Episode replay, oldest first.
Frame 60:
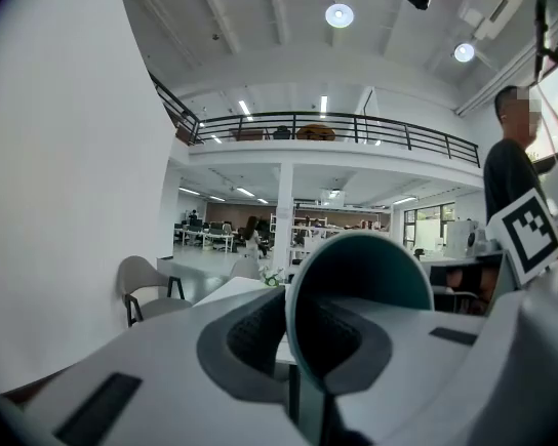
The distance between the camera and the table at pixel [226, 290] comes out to 0.93 meters.
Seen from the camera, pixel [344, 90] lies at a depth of 3.88 meters.
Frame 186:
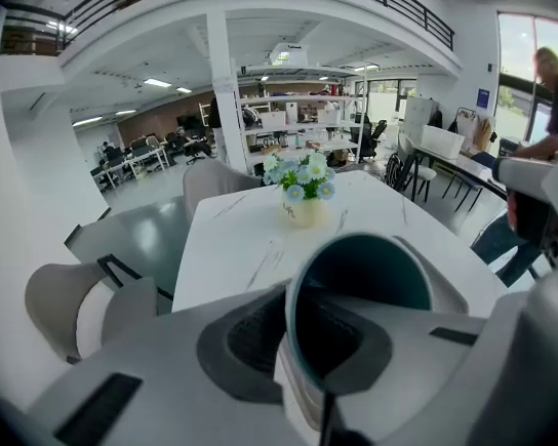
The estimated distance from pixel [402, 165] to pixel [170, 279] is 2.96 meters.
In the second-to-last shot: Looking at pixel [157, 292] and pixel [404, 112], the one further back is pixel [404, 112].
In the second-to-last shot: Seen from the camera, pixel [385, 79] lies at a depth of 2.47 meters.
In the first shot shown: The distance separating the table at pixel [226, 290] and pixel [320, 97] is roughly 6.43 meters.
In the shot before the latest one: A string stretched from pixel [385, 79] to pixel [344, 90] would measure 1.70 meters.
